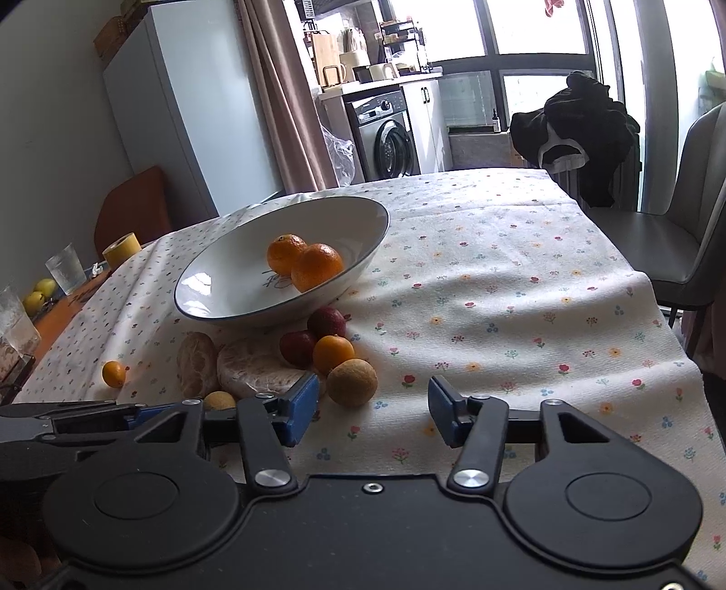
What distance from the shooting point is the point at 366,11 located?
2.05m

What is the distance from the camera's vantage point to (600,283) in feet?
0.66

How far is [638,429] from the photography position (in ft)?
0.38

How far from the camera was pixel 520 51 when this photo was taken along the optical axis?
1853 mm

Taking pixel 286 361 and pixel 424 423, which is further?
pixel 286 361

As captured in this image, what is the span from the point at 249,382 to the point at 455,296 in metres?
0.15

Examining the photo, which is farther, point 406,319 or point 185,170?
point 185,170

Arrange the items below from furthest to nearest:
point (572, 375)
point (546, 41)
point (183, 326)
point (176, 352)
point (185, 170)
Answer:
1. point (546, 41)
2. point (185, 170)
3. point (183, 326)
4. point (176, 352)
5. point (572, 375)

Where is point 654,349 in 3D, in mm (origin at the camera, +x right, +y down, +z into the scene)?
(170, 30, 149)

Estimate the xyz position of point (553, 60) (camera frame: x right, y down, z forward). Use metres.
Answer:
(1.339, -1.763, 1.758)

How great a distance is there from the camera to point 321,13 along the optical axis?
1759mm

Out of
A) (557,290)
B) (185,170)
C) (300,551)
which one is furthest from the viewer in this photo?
(185,170)

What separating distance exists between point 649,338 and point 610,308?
0.03 m

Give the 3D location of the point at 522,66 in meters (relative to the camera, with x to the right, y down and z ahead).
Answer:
(1.135, -1.762, 1.922)

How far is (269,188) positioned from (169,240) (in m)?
0.70

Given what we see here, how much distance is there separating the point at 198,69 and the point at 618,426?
1.27m

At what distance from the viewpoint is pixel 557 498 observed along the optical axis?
0.04 metres

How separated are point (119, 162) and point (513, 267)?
1.55 meters

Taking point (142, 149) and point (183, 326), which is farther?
point (142, 149)

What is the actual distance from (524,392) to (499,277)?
10.3 centimetres

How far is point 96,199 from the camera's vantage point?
3.325ft

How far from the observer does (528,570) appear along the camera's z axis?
0.03 m

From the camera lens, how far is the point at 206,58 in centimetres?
82.4
